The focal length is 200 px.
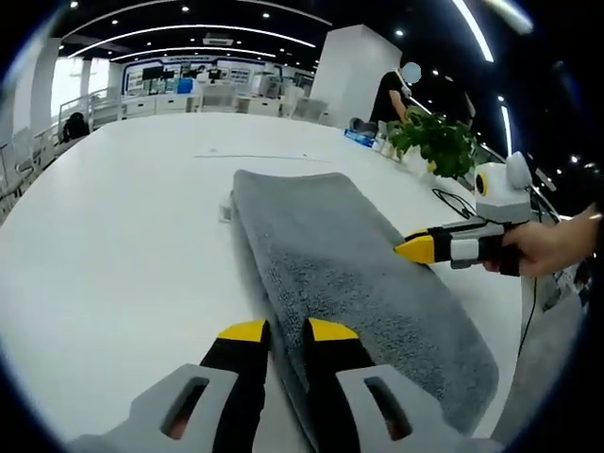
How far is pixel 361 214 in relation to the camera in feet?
0.738

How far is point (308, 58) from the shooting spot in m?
4.319

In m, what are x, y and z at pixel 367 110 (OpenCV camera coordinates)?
(1.196, -1.956, 2.717)

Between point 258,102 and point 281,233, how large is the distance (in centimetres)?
266.3

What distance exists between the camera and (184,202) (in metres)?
0.206

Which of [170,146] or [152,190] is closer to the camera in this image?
[152,190]

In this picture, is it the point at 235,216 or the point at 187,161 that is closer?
the point at 235,216

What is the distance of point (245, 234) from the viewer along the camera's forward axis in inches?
7.40

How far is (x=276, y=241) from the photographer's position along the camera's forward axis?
156 millimetres

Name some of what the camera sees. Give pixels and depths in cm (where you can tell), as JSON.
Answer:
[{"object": "person", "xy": [389, 90], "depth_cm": 115.9}, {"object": "black cable", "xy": [453, 203]}, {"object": "potted plant", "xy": [439, 142], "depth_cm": 51.4}, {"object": "white table", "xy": [123, 236], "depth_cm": 14.2}, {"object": "grey towel", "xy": [349, 274], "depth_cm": 15.1}]

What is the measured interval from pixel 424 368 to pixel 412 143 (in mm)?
722

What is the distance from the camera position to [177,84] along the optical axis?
6.925 ft

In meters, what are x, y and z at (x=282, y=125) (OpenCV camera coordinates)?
(-0.050, -0.423, 0.731)

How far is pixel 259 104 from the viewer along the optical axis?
221.4 centimetres

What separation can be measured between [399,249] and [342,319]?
119mm

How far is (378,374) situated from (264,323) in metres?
0.066

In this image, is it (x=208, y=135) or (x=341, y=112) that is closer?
(x=208, y=135)

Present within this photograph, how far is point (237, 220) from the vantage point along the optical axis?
0.201m
